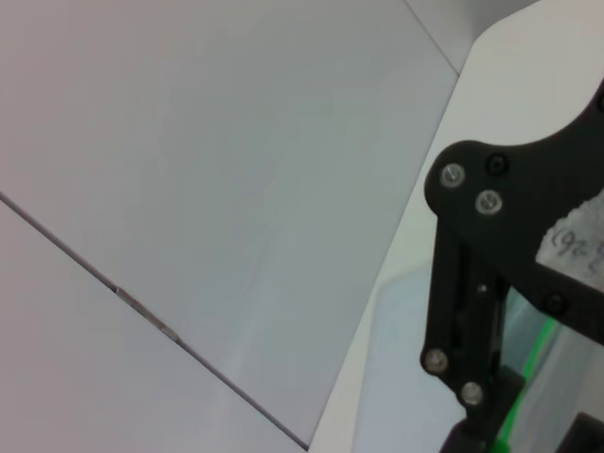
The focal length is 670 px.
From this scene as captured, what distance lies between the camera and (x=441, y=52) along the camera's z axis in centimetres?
66.0

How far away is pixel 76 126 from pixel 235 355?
16.3 cm

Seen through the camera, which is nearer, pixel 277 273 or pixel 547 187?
pixel 547 187

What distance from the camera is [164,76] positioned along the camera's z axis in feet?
1.35

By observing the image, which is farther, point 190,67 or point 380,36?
point 380,36

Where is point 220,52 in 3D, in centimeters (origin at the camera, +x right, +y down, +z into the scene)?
(-5.4, -11.6, 44.7)

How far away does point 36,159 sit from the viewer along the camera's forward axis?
347 millimetres

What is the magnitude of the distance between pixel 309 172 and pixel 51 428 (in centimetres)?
24.6

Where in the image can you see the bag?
(574, 383)

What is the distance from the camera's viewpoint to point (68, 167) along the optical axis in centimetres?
35.9

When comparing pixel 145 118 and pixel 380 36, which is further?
pixel 380 36

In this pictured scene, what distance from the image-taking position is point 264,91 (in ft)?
1.54

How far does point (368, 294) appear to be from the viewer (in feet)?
1.64

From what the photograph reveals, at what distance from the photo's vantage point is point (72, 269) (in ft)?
1.15

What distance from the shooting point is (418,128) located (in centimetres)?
59.2

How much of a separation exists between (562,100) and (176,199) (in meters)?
0.29

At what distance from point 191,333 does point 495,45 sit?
434mm

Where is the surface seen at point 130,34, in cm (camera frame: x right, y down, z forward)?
(-10.2, -11.4, 40.0)
